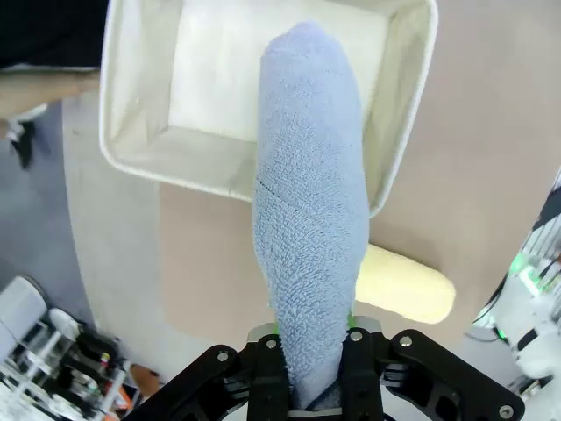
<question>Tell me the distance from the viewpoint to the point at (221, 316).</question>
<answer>23 in</answer>
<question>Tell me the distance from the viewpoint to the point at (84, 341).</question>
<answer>85 in</answer>
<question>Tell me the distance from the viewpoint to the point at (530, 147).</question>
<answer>14 in</answer>
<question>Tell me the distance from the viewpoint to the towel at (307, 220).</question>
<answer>5 in</answer>
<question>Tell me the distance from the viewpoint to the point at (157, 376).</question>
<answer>94 in</answer>
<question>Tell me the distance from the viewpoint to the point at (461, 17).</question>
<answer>12 in</answer>
